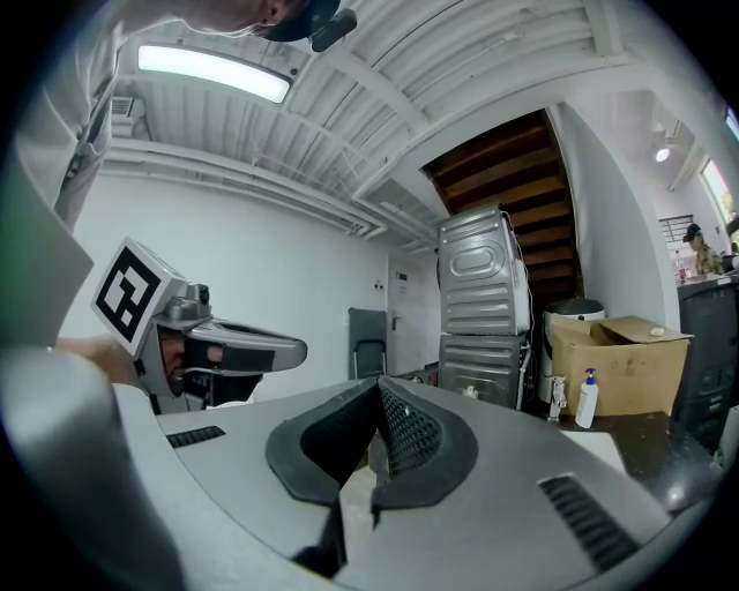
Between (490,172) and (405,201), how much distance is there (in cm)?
116.8

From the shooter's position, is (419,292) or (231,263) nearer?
(231,263)

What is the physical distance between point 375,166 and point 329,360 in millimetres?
2233

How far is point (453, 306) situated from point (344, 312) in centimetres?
149.4

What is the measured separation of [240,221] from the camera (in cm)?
152.2

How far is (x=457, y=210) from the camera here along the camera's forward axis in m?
1.750

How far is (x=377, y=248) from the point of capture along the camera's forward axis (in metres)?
2.757

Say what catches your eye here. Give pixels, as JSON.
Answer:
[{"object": "bottle", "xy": [588, 401]}]

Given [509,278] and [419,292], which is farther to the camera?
[419,292]

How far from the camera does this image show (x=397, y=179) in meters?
1.549

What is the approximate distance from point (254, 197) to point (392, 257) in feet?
7.236

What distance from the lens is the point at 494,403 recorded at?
771 mm

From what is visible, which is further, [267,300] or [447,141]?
[267,300]

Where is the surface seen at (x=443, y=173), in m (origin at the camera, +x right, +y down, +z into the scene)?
(0.658, -1.177, 1.440)

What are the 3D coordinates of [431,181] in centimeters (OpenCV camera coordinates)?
(55.3, -113.7, 154.0)

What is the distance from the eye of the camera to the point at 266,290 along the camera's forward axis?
5.432 ft

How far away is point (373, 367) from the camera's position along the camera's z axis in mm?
2201

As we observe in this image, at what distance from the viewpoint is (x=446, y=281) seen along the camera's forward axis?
1.121 metres
